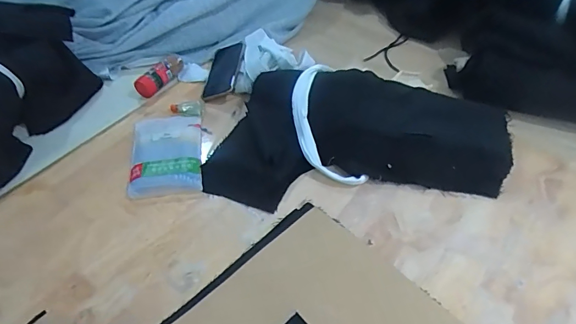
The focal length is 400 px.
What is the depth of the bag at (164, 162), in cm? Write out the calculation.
Opposite edges: (164, 117), (164, 195)
Physical size ≈ 13.1 cm
Size in pixels = 195 − 117 = 78 px
Distance = focal length × physical size ÷ size in pixels = 400 × 13.1 ÷ 78 = 67.2 cm
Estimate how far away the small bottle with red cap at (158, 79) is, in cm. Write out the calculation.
Opposite edges: (138, 93), (180, 58)
Physical size ≈ 11.2 cm
Size in pixels = √((180 − 138)² + (93 − 58)²) = 55 px
Distance = focal length × physical size ÷ size in pixels = 400 × 11.2 ÷ 55 = 81.5 cm
